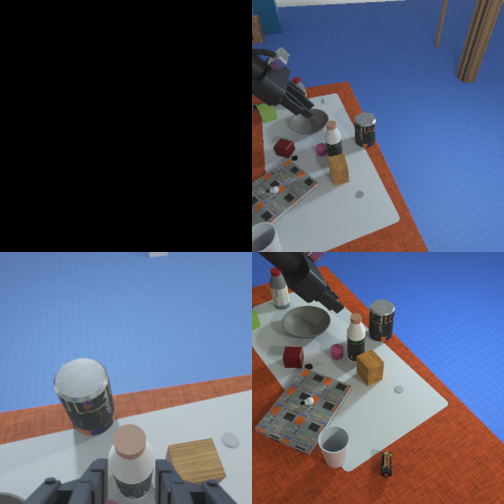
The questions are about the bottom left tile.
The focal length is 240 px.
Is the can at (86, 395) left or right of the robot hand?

I'd say left.

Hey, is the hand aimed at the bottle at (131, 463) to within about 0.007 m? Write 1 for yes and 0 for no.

0

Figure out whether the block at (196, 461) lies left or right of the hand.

The block at (196, 461)? right.

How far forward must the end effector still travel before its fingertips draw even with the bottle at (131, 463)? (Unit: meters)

Looks like 0.083 m.

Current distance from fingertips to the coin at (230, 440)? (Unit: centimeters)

It measures 28.1 cm.

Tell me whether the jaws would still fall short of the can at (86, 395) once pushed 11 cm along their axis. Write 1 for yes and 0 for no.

1

